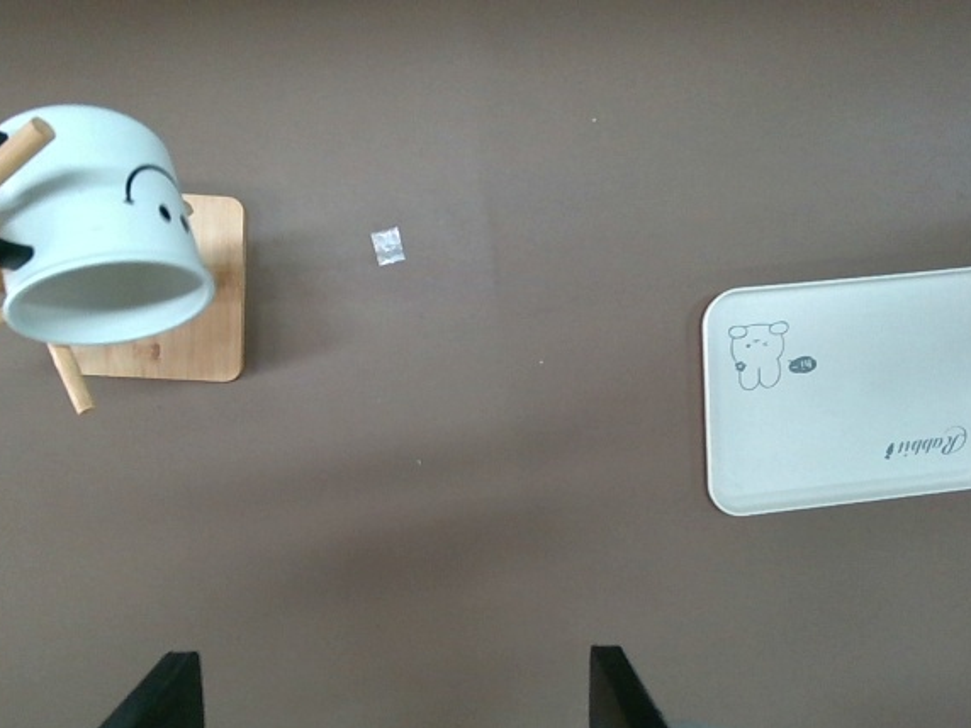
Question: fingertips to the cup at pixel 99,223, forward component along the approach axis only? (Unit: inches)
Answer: The cup at pixel 99,223 is 4.9 in ahead.

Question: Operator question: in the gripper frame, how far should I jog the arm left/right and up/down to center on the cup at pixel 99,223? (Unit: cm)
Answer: Shift 13.5 cm left and 13.3 cm up.

